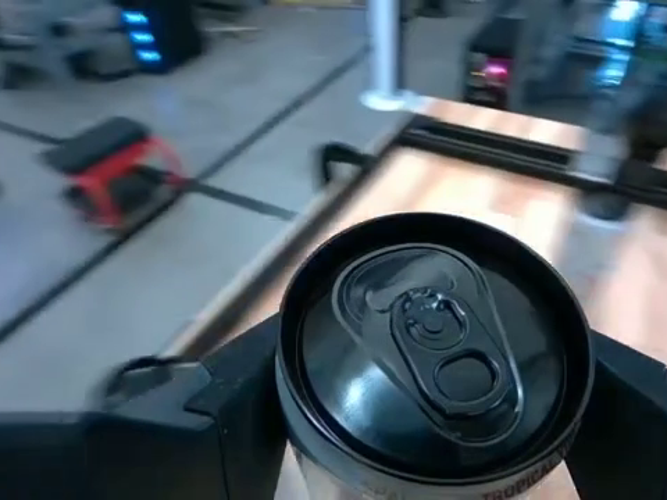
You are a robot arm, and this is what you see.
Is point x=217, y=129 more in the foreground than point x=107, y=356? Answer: no
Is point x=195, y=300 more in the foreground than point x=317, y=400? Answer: no
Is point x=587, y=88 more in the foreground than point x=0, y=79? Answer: yes
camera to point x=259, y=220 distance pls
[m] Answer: 2.04
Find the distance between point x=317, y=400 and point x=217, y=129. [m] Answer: 2.78
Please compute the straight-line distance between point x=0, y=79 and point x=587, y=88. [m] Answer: 3.85
